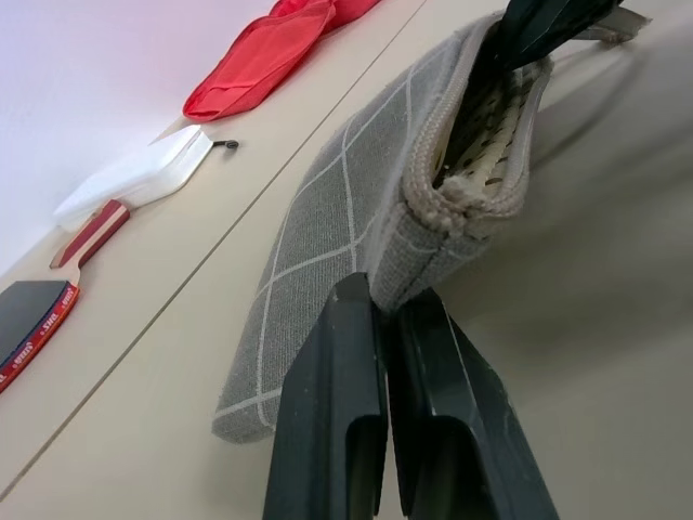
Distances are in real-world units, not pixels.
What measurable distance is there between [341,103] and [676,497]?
294 millimetres

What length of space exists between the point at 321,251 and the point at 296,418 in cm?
8.5

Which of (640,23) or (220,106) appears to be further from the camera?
(220,106)

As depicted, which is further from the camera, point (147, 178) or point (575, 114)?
point (147, 178)

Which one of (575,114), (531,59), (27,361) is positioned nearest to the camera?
(531,59)

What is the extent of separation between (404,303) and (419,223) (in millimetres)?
16

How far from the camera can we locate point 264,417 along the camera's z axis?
117 millimetres

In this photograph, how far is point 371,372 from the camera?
63 mm

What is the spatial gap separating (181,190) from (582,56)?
0.316m

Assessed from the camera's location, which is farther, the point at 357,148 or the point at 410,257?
the point at 357,148

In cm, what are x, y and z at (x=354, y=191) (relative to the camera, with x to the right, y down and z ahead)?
(0.3, -2.4, 14.6)

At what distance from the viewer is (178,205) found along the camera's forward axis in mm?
354

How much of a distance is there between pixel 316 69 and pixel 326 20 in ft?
0.235

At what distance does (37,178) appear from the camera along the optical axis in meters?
0.533

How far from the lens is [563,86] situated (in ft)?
0.610

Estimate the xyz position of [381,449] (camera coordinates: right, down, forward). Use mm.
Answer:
(5, 27, 62)

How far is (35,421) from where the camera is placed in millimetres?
228

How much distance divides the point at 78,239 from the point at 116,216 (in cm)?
3.7

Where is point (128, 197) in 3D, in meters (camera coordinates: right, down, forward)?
(-0.206, -0.060, 0.400)

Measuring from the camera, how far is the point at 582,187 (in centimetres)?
14.2

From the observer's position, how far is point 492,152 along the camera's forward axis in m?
0.093

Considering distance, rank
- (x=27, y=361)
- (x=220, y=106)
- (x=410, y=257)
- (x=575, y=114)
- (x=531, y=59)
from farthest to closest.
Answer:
(x=220, y=106)
(x=27, y=361)
(x=575, y=114)
(x=531, y=59)
(x=410, y=257)

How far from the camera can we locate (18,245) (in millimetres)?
524
